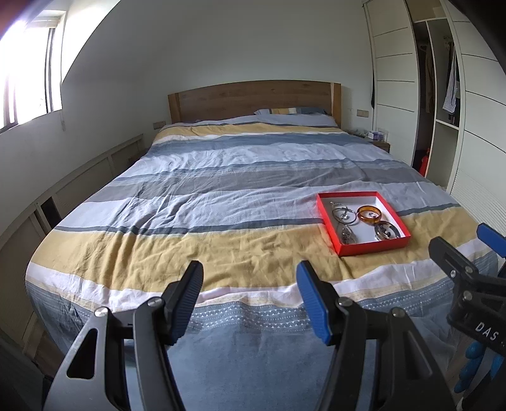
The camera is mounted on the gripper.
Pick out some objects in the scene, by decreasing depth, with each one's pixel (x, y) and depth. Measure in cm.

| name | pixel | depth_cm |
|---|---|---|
| wooden headboard | [229, 100] | 175.3 |
| striped pillow | [304, 110] | 171.1 |
| tissue box | [377, 136] | 165.4 |
| wooden nightstand | [384, 145] | 161.7 |
| red box | [374, 198] | 51.1 |
| silver jewelry | [344, 215] | 48.6 |
| amber bangle | [371, 215] | 47.2 |
| silver jewelry | [346, 236] | 42.0 |

